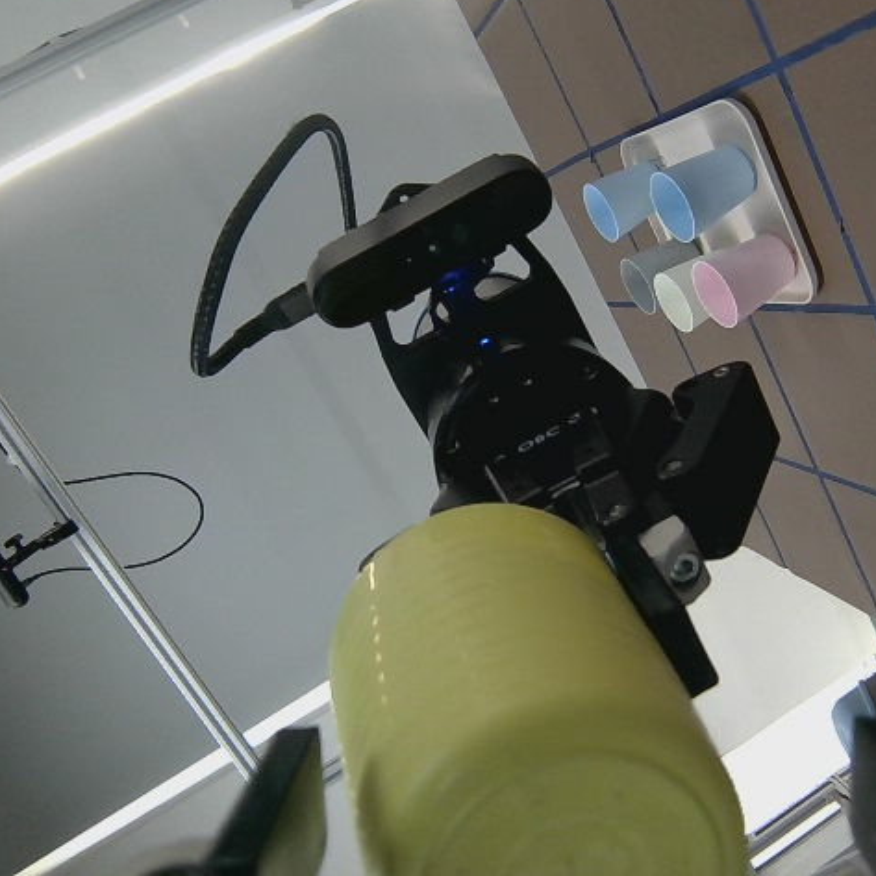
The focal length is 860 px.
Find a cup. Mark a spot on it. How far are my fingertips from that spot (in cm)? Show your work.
Where the fingertips would meet: at (581, 741), depth ≈ 16.0 cm
Cup: at (693, 191), depth ≈ 83.1 cm
Forward = object depth - fingertip depth = 83.1 - 16.0 = 67.1 cm
Right of the fingertips ≈ 15.7 cm
Down from the fingertips ≈ -28.9 cm
Distance = √(forward² + right² + down²) = √(67.1² + 15.7² + (-28.9)²) = 74.7 cm
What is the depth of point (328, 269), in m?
0.27
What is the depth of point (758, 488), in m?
0.24
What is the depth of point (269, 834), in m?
0.12
